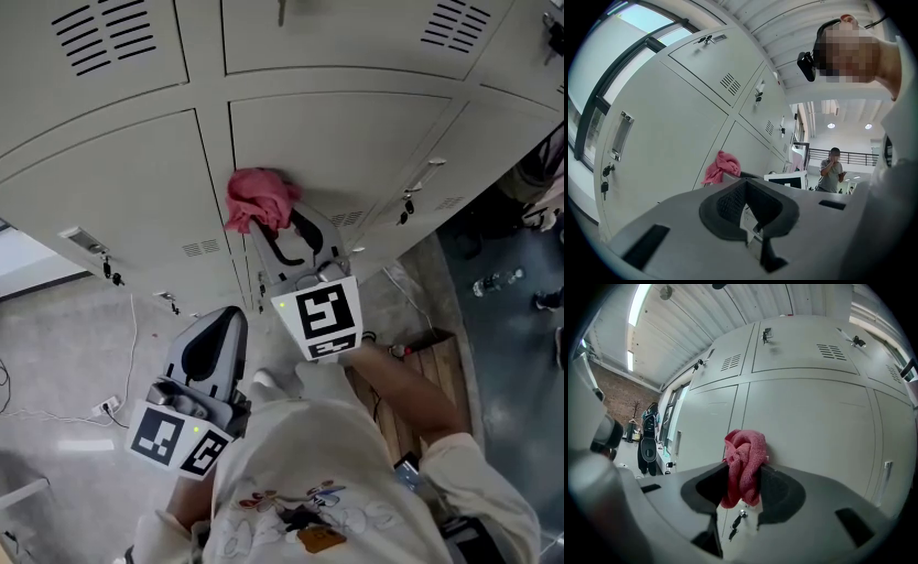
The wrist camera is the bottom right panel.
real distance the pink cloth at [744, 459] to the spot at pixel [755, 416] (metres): 0.08
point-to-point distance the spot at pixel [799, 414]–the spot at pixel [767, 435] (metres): 0.06
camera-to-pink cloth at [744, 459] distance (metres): 0.09
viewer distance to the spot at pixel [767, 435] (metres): 0.13
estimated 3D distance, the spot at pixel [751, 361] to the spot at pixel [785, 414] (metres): 0.17
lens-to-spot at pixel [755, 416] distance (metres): 0.15
